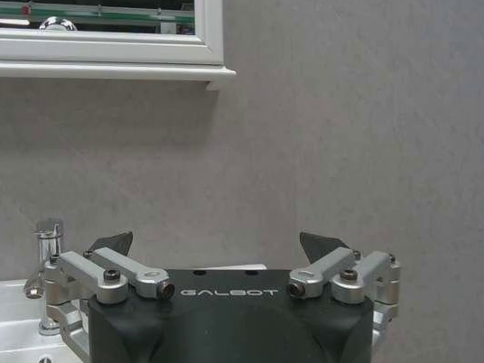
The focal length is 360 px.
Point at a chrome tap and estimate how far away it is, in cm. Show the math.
Position in the image: (48, 231)
Edge pixels: (40, 332), (45, 219)
Apparent size = sqrt((45 - 40)^2 + (332 - 219)^2) = 113 px
True size ≈ 19.7 cm
Distance = focal length * true size / apparent size = 360 * 19.7 / 113 = 62.8 cm
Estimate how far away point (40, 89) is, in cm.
66.6
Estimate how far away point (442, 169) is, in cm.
82.4
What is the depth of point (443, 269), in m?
0.825
